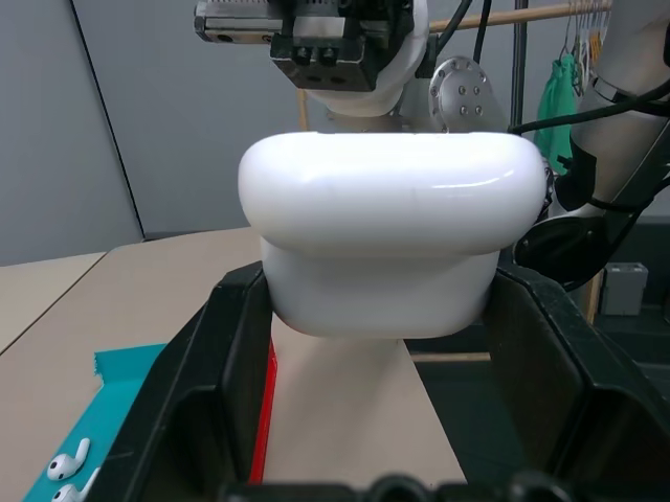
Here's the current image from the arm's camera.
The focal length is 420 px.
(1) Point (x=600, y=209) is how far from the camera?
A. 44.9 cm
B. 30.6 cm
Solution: B
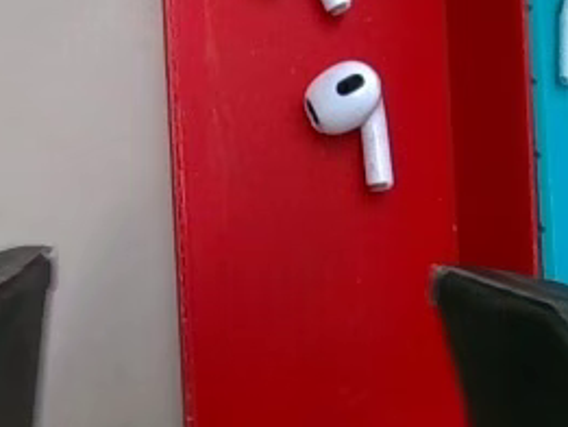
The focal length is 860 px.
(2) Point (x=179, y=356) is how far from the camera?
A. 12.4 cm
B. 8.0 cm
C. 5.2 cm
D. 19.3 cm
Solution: D
